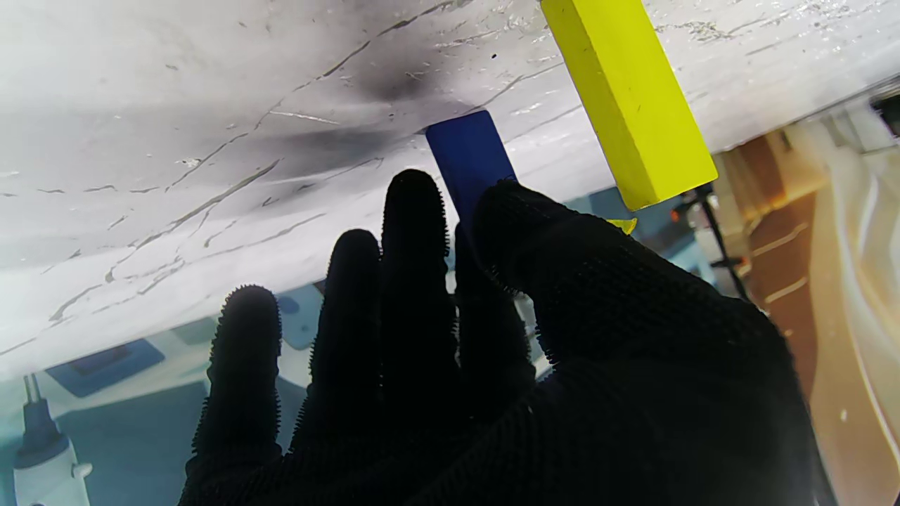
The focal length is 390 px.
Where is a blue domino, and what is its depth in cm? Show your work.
Position in the image: (467, 159)
Edge pixels: (443, 178), (505, 152)
Span in pixels = √((505 − 443)² + (178 − 152)²) = 67 px
Physical span ≈ 2.0 cm
Depth = focal length × physical span / span in pixels = 390 × 2.0 / 67 = 11.6 cm
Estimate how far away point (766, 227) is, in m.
1.09
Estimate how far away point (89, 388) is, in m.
0.42
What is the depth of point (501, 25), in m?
0.08
